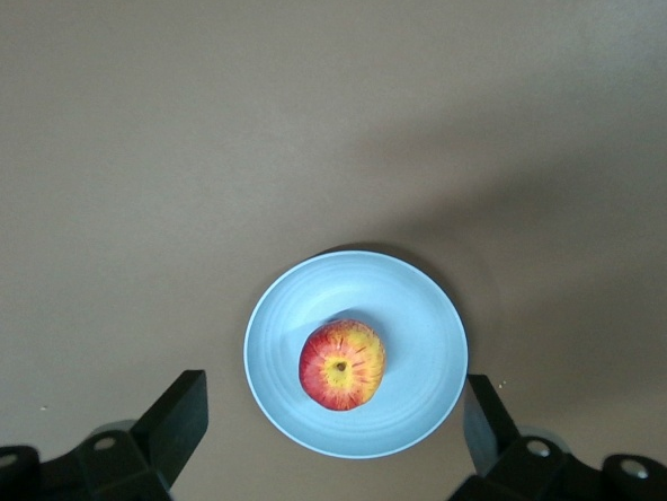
The plate at <423, 316>, left or right of the fingertips, and how much (centimetres)? A rough figure will do. Say it as you would aloud.
six centimetres right

Fingertips to the apple at <341, 365>: how far (centimetres)? A rough figure will do. Say it as you would aloud.
nineteen centimetres

Depth of the plate at <423, 316> from the viewer (centimetres)? A rough figure will do. Say it as you would aloud.
thirty-nine centimetres

